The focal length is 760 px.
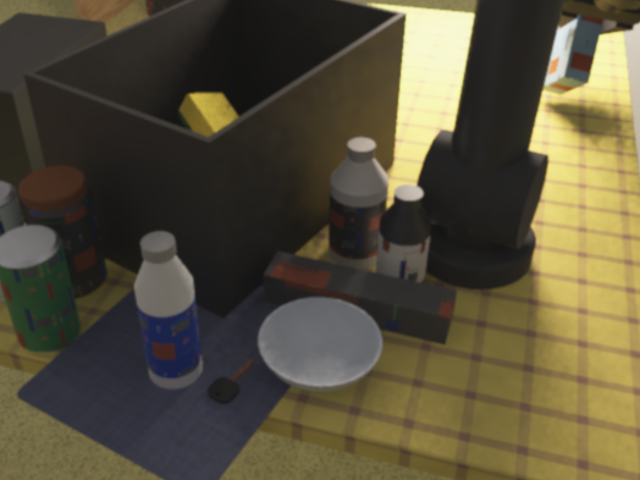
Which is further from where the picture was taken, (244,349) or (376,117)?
(376,117)

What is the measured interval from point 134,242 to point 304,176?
206mm

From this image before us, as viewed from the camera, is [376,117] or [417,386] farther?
[376,117]

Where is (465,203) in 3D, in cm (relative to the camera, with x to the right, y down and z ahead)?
(15.6, -3.9, 81.9)

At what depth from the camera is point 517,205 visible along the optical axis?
794mm

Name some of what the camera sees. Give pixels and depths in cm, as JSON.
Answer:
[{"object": "can", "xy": [37, 287], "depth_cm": 71.6}, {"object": "bottle", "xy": [357, 207], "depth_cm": 83.5}, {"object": "jar", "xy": [70, 218], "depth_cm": 77.2}]

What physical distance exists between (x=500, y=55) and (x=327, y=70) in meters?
0.183

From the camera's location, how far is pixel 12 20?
7.041ft

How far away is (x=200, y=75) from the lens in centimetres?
103.8

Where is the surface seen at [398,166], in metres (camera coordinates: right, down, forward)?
(0.110, -0.103, 1.070)

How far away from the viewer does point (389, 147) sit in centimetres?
103.5

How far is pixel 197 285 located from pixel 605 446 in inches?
16.82

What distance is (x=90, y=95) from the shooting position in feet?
2.475

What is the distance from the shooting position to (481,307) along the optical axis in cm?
84.3

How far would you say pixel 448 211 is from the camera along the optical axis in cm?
83.4

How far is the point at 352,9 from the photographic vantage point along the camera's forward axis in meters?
0.969

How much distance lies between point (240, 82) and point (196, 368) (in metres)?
0.526
